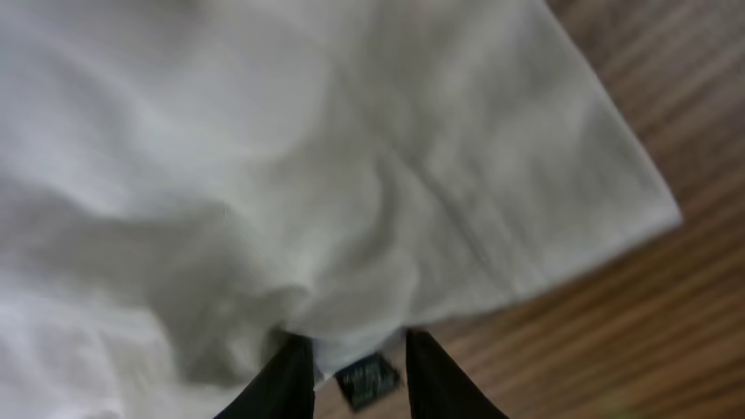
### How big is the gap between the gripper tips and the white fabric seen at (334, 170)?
About 48 mm from the white fabric seen at (334, 170).

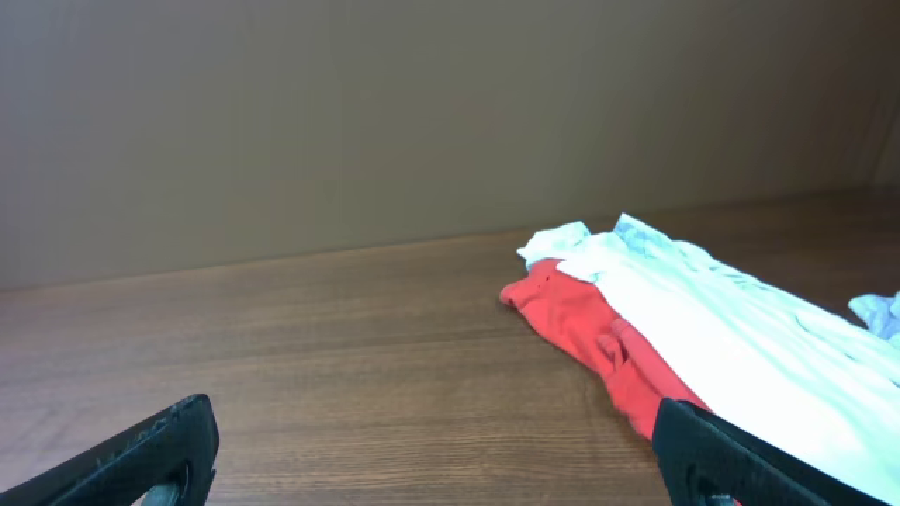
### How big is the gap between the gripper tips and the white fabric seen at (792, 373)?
About 294 mm from the white fabric seen at (792, 373).

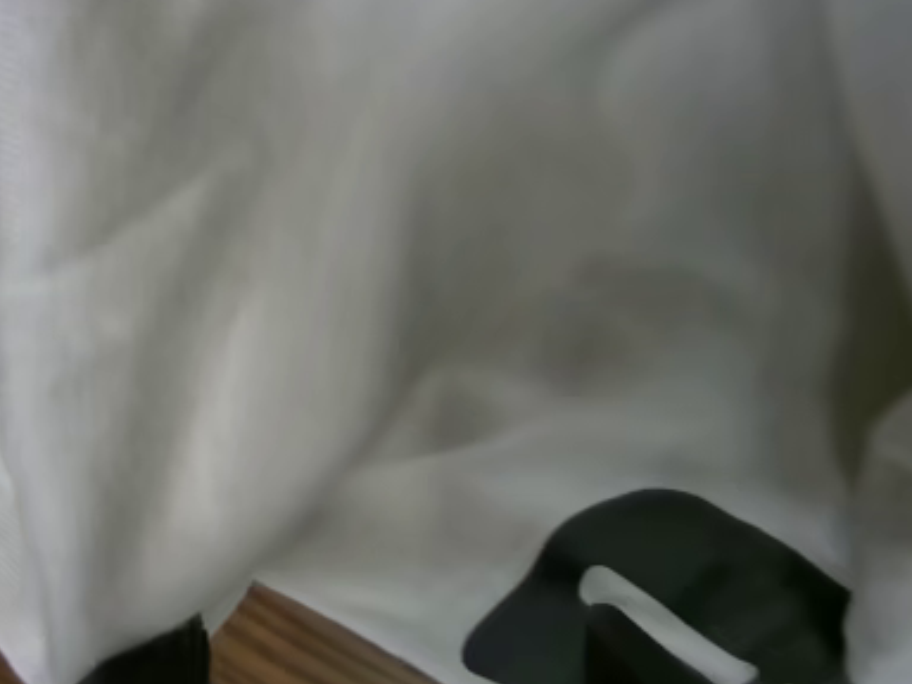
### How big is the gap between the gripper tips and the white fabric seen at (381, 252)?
About 51 mm from the white fabric seen at (381, 252).

